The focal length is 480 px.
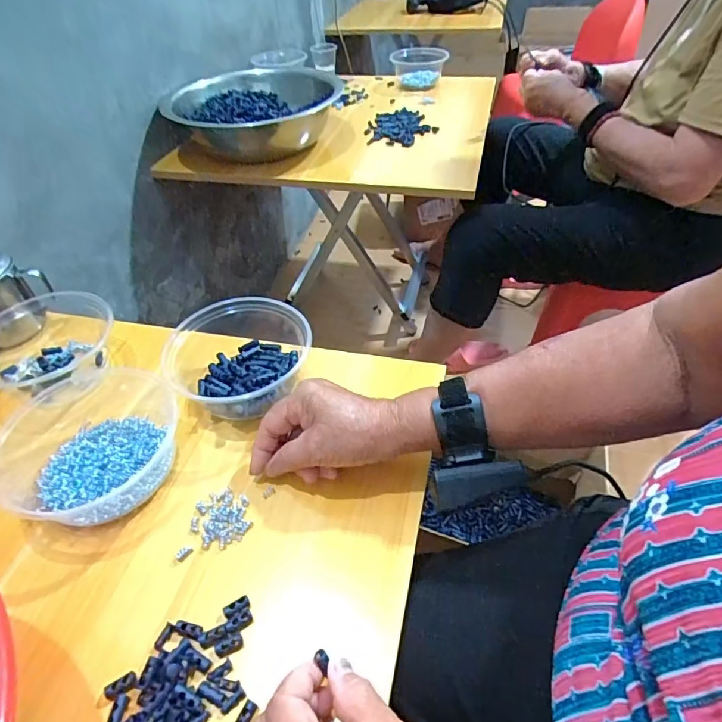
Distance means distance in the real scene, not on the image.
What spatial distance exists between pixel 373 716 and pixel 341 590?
96mm

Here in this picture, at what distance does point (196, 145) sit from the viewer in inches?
32.72

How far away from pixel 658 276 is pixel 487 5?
1.28 m

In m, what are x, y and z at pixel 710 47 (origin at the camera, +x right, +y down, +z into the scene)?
(0.487, -0.437, 0.666)

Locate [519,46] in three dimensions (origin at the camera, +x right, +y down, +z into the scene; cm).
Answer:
(77.7, -154.4, 234.8)

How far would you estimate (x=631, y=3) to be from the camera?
4.968 feet

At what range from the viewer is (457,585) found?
0.35m

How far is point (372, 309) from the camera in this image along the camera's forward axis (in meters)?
1.32

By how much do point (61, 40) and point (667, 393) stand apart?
85.9cm

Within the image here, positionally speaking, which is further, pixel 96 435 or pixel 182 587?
pixel 96 435

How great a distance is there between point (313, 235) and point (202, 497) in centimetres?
133.4

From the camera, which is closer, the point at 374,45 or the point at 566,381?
the point at 566,381

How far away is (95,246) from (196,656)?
0.68 metres

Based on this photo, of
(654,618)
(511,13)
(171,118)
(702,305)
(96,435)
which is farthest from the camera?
(511,13)

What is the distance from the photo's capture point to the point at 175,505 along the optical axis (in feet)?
1.29

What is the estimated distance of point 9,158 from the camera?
2.121ft

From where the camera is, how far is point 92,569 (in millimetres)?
363

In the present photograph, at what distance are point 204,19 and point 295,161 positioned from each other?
0.36 meters

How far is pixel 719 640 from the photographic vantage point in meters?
0.17

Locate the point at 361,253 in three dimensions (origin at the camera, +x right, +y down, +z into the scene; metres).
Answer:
(0.002, -0.251, 1.116)

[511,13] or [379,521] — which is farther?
[511,13]

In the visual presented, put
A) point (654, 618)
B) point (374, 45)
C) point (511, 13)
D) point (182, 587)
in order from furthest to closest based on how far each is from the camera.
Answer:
point (511, 13) > point (374, 45) > point (182, 587) > point (654, 618)

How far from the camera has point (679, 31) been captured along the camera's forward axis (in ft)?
2.59
